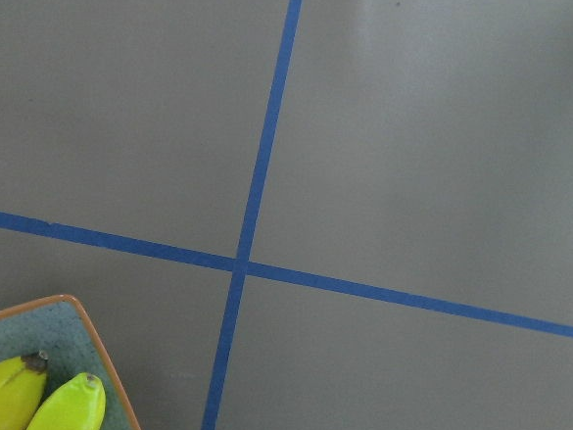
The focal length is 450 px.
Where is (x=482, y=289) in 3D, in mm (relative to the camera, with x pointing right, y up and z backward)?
(173, -66, -404)

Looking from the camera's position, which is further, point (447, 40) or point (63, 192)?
point (447, 40)

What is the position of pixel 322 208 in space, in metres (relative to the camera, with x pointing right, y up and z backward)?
(0.029, 0.005, -0.363)

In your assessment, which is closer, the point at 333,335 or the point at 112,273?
the point at 112,273

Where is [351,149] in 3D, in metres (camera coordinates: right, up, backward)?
(0.053, 0.054, -0.373)

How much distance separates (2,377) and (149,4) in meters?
0.262

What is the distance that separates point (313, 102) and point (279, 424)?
0.821 ft

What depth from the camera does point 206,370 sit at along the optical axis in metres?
0.328

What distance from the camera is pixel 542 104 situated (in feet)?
1.434

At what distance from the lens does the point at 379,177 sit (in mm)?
380

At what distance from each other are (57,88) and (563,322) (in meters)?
0.473

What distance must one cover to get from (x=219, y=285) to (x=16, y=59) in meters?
0.209

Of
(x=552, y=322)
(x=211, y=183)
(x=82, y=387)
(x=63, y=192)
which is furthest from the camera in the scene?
(x=552, y=322)

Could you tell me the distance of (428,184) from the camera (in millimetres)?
393

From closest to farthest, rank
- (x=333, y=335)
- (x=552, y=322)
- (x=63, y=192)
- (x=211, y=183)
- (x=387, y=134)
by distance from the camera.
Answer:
(x=63, y=192), (x=211, y=183), (x=333, y=335), (x=387, y=134), (x=552, y=322)

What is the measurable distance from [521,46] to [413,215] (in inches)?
8.04

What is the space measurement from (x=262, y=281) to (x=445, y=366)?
17.7 centimetres

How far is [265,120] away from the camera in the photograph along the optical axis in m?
0.353

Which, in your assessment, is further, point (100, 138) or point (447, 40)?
point (447, 40)

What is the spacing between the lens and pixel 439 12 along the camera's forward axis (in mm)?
407

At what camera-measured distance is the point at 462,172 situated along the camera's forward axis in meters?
0.405

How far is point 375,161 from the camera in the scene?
37.9 centimetres

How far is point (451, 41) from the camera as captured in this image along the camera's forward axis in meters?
0.409
